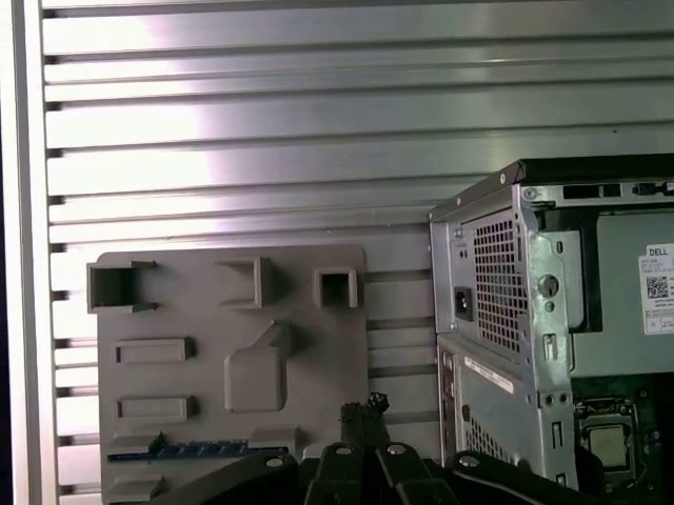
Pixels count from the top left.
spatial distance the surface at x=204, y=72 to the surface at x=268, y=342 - 24.3 centimetres
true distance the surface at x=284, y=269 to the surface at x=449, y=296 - 13.4 centimetres
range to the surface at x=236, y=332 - 33.6 centimetres
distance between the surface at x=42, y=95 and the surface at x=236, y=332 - 25.7 centimetres
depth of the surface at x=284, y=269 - 34.0 centimetres
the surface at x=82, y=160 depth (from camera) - 34.4 centimetres
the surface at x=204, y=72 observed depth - 34.8 centimetres
